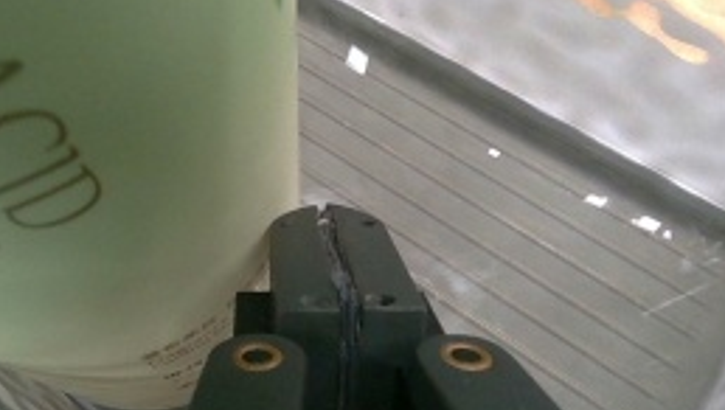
**Question:** Which object lies further away from the lens, the spot at pixel (x=245, y=405) or the spot at pixel (x=515, y=228)?
**Answer:** spot at pixel (x=515, y=228)

**Question:** How far off is the ribbed tray floor seen at (x=543, y=234) from whoever took this picture? In mm, please. Digits only.
**Answer:** 182

**Question:** How far into the scene is the spot at pixel (x=664, y=57), counting from the camera? In mm, please. Digits only.
**Answer:** 162

**Question:** How much distance separates the camera from the spot at pixel (x=622, y=273)? In mm, please. Digits only.
**Answer:** 179

**Question:** Estimate depth: the spot at pixel (x=566, y=321). In mm, please. Digits only.
**Answer:** 172

